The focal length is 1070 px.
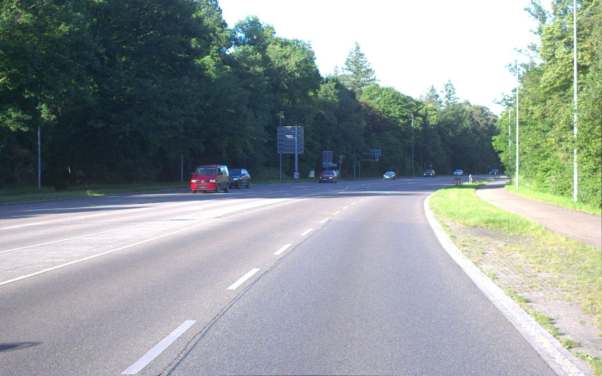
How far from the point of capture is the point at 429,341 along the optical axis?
34.3 feet

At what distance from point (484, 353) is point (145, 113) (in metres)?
68.0

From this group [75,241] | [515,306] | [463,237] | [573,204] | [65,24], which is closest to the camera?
[515,306]

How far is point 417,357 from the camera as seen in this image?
9289mm

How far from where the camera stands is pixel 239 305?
41.6ft

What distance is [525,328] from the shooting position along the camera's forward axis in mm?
11221

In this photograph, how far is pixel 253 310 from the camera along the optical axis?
483 inches

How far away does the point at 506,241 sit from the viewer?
26.7m

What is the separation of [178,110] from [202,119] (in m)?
2.13

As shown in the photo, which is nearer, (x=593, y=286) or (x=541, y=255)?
(x=593, y=286)

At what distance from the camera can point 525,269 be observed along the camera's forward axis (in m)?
18.2

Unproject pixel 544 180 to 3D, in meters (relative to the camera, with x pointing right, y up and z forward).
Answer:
(16.44, 0.23, 71.86)

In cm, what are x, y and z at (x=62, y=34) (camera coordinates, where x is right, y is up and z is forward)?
(-1374, 864, 6243)

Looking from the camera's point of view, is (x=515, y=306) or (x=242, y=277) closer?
(x=515, y=306)

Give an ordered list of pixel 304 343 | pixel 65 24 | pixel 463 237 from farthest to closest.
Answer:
1. pixel 65 24
2. pixel 463 237
3. pixel 304 343

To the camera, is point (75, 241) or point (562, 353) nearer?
point (562, 353)

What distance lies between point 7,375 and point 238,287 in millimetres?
6562

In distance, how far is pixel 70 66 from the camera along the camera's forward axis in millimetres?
64029

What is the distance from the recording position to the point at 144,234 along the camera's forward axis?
2611 cm

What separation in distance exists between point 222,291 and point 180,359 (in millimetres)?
5208

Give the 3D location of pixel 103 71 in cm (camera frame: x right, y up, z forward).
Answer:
(-1376, 787, 7553)

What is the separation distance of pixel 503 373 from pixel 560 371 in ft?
1.56

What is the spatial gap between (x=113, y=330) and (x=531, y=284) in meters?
7.38
